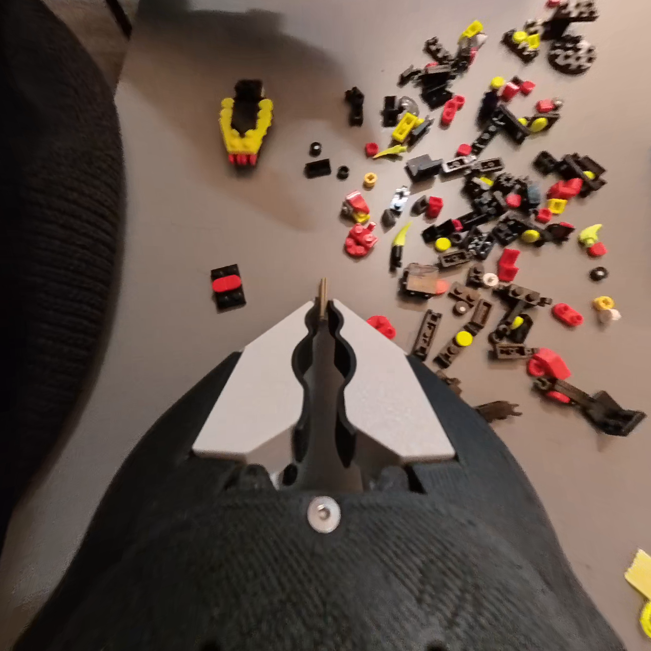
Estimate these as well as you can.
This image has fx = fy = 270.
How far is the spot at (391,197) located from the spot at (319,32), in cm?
15.1 centimeters
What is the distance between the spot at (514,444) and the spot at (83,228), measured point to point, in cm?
25.0 centimeters
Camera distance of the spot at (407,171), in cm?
17.9 centimeters
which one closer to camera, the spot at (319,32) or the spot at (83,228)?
The spot at (83,228)
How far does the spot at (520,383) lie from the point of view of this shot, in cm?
14.8 centimeters
